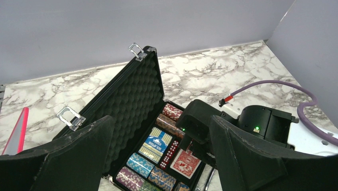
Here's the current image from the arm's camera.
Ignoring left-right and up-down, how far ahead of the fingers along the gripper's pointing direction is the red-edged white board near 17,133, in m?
Around 0.066 m to go.
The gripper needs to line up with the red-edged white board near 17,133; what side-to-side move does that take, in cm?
It's 26.2 cm left.
